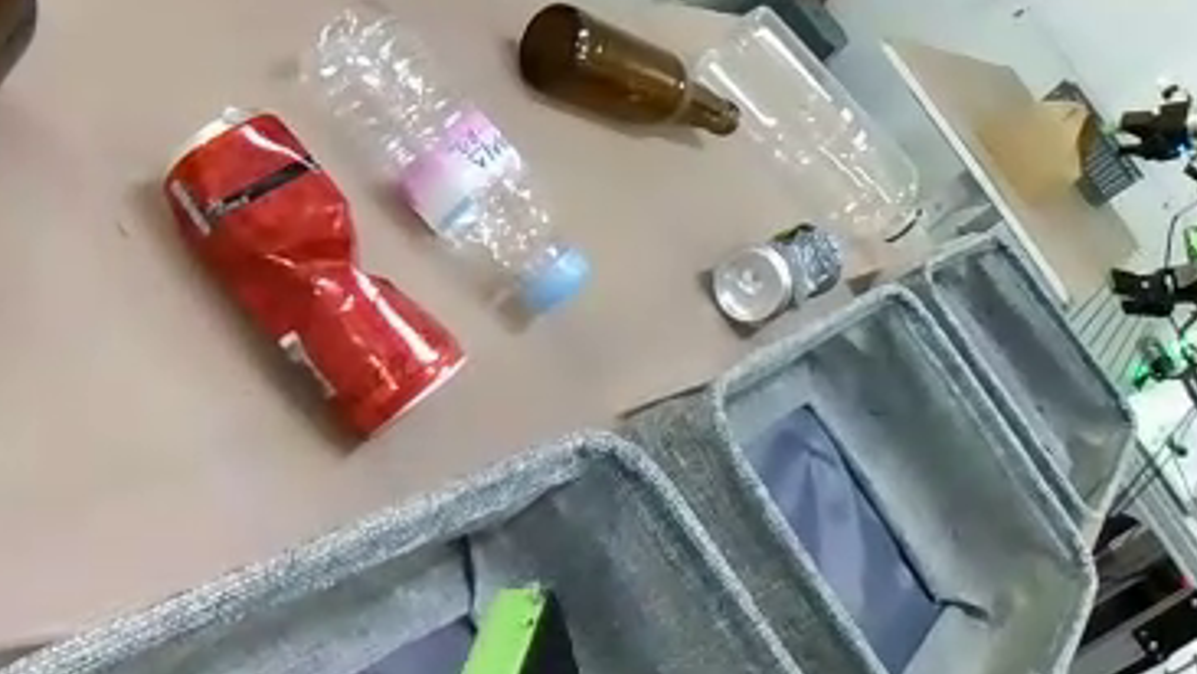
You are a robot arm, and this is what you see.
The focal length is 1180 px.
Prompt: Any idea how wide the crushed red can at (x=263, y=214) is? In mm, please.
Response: 48 millimetres.

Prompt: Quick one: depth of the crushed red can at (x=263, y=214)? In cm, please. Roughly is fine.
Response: 40 centimetres.

